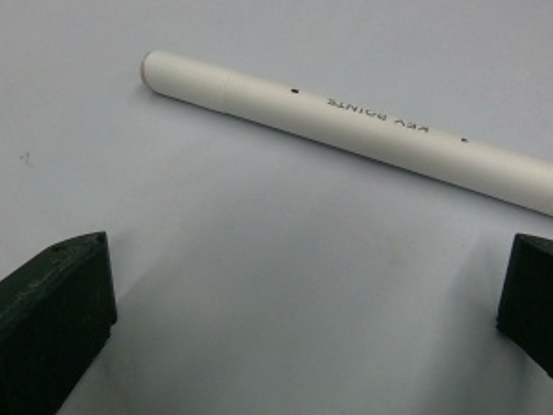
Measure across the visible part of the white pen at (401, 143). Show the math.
Actual size ~ 1.2 cm
Edges: (395, 165), (408, 123)
Size in pixels = sqrt((408 - 395)**2 + (165 - 123)**2) = 44 px
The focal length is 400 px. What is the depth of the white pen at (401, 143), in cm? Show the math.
Depth = focal length * actual size / size in pixels = 400 * 1.2 / 44 = 10.9 cm
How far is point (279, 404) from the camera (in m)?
0.090
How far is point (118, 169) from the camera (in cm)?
11.8
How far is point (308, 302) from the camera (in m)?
0.101
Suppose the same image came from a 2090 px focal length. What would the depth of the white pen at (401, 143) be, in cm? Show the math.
Depth = focal length * actual size / size in pixels = 2090 * 1.2 / 44 = 57.0 cm
